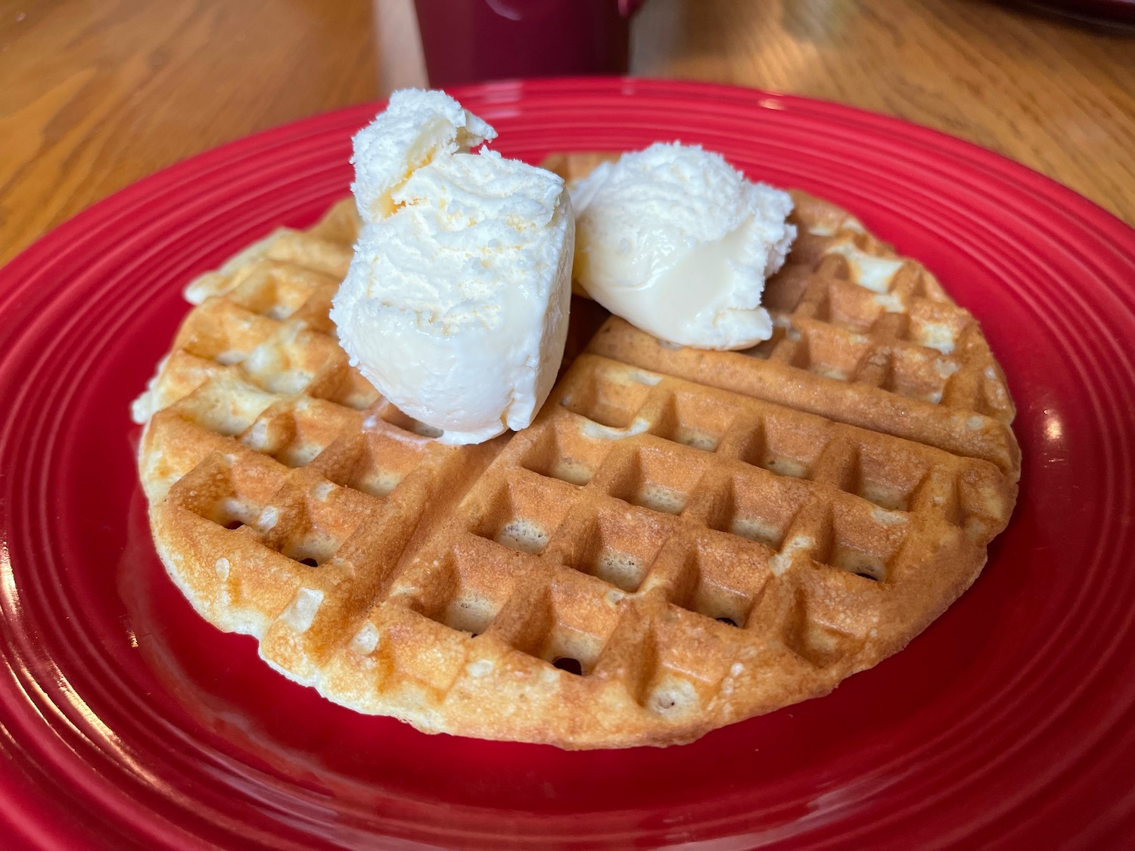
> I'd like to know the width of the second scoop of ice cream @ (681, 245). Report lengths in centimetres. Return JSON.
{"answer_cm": 5.0}
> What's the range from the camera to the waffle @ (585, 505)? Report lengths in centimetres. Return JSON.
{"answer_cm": 25.7}
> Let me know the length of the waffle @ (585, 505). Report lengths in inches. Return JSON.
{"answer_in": 7.1}
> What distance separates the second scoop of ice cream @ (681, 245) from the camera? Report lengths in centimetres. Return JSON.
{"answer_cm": 27.9}
